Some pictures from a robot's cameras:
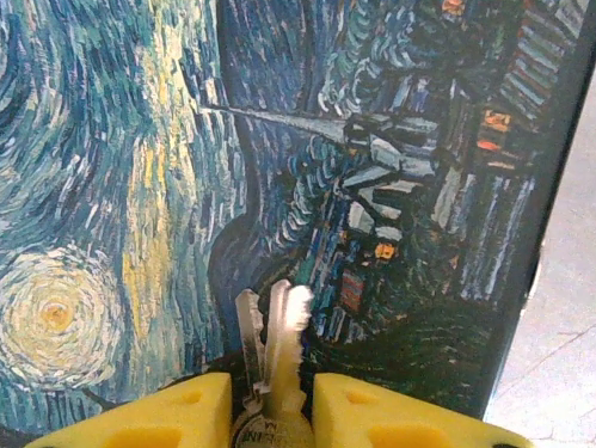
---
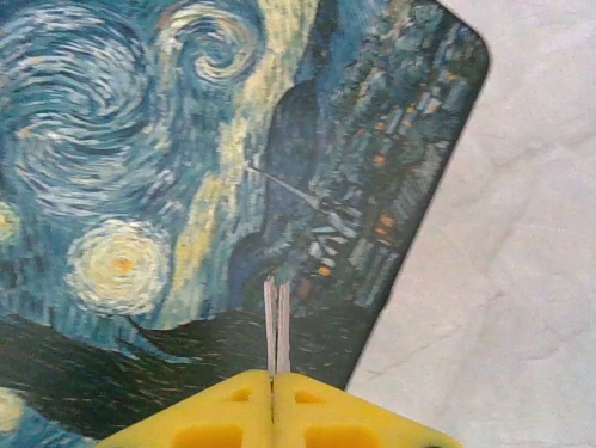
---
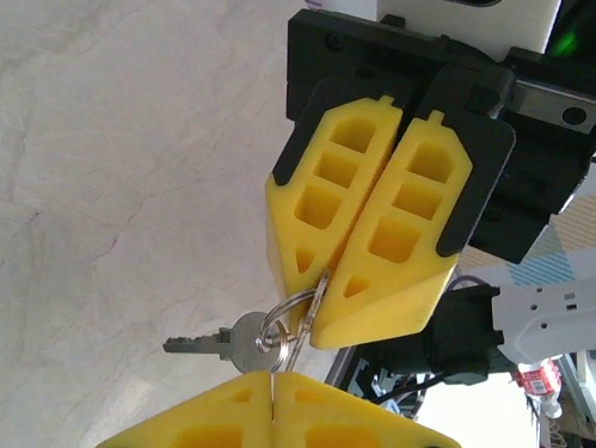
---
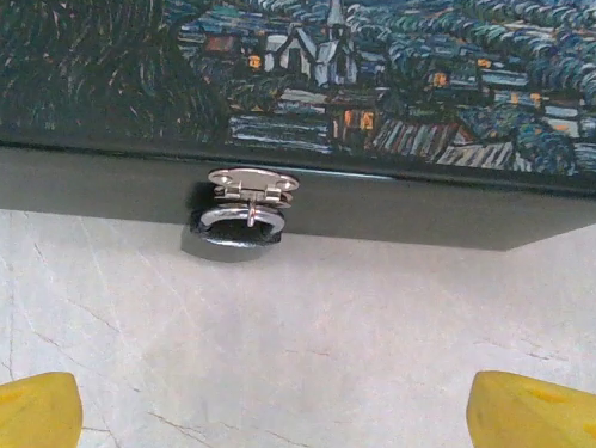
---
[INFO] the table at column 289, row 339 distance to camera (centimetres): 18.9
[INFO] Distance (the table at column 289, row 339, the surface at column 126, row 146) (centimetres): 10.8
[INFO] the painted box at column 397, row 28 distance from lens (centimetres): 12.8
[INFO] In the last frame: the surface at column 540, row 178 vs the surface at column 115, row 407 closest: surface at column 540, row 178
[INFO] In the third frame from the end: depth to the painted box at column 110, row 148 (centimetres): 15.1
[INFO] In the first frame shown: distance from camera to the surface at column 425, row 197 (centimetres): 9.3
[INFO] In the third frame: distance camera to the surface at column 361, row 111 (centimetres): 13.0
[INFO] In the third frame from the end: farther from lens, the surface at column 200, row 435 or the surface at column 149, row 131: surface at column 149, row 131
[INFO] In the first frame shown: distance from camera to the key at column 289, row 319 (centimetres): 9.4
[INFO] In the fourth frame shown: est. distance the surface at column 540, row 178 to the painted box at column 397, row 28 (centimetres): 5.4
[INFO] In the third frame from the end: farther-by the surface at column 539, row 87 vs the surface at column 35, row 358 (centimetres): 19.4
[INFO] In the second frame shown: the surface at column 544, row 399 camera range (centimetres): 31.0
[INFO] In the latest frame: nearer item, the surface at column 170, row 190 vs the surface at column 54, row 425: surface at column 54, row 425
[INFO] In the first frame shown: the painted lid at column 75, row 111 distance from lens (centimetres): 9.5
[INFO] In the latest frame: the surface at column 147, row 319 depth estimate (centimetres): 18.3
